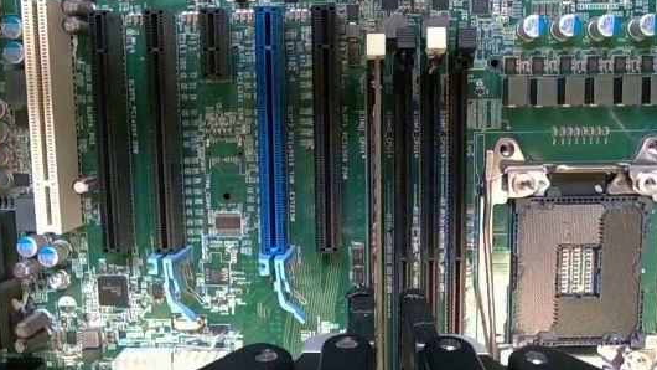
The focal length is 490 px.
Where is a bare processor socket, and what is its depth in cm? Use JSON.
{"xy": [586, 255], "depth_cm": 18.5}
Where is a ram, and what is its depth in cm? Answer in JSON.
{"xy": [378, 179], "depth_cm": 18.4}
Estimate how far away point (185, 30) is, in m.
0.183
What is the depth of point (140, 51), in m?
0.184
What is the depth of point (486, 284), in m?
0.187
